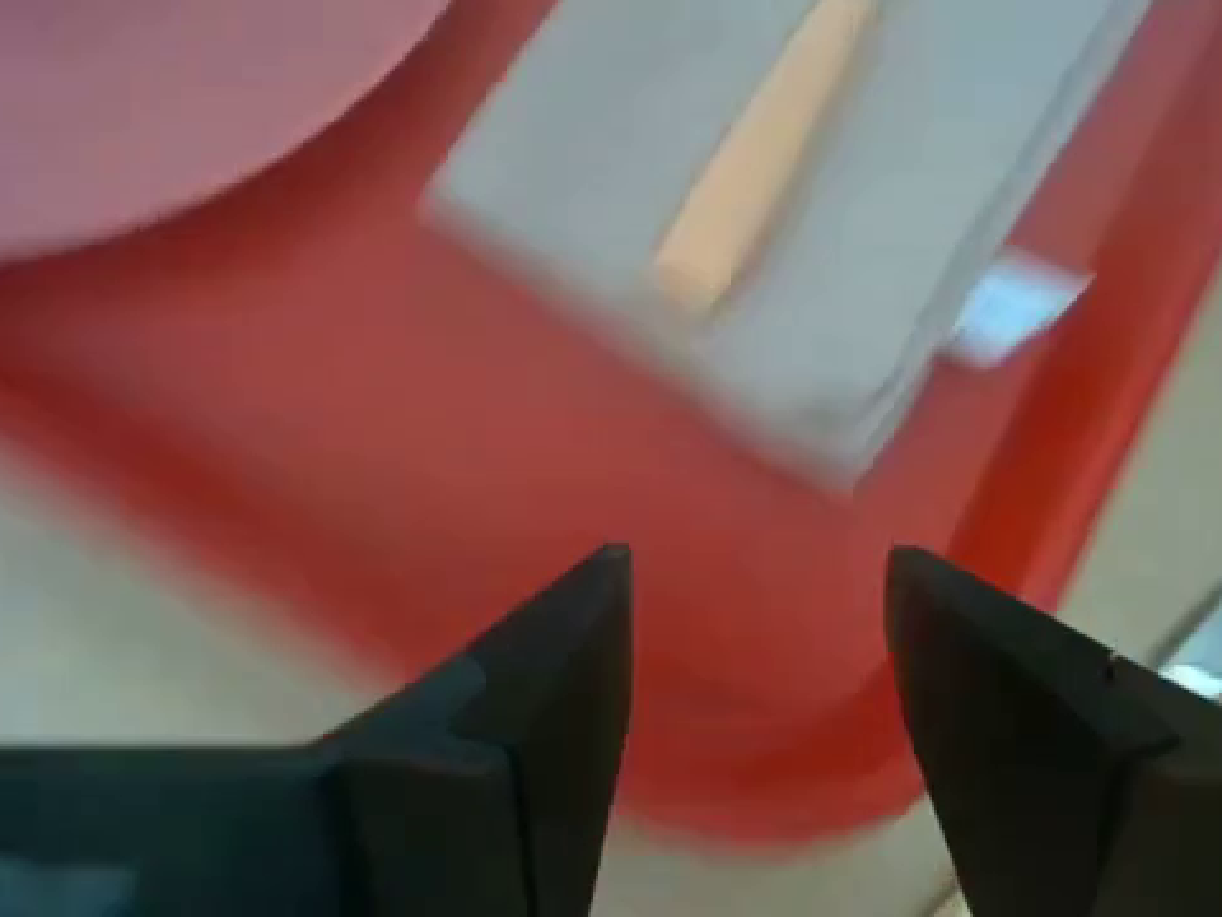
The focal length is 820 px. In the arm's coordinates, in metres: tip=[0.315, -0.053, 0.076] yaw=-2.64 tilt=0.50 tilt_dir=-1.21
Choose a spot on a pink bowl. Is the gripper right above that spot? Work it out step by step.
Pink bowl: pixel (75, 113)
Going straight down, the gripper lands at: (707, 582)
Offset right in the picture: about -0.146 m
Offset up in the picture: about 0.104 m
Picture right, in the arm's axes = (cos(yaw), sin(yaw)) = (cos(-2.64), sin(-2.64)) = (-0.877, -0.481)
Picture up, in the arm's axes = (-sin(yaw), cos(yaw)) = (0.481, -0.877)
Move = offset right * picture right + offset up * picture up = -0.146 * (-0.877, -0.481) + 0.104 * (0.481, -0.877) = (0.178, -0.021) m
Target = tip + move = (0.315, -0.053) + (0.178, -0.021) = (0.493, -0.074) m
Length of the move = sqrt(0.178^2 + (-0.021)^2) = 0.179 m
Lined up (within 0.02 m)? 0.179 >= 0.02, so no
